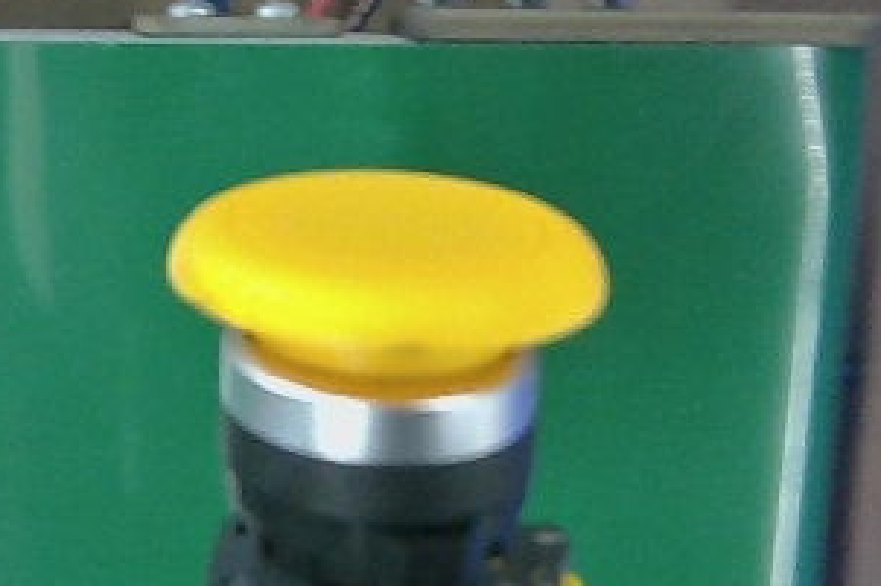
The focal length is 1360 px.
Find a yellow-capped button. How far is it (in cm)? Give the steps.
Location: (374, 278)
Edge pixels: (173, 281), (605, 281)
Apparent size = 605 - 173 = 432 px
Real size ≈ 4.4 cm
Depth = focal length * real size / apparent size = 1360 * 4.4 / 432 = 13.9 cm
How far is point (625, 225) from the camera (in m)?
0.23
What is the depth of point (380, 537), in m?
0.13
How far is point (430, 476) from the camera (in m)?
0.13
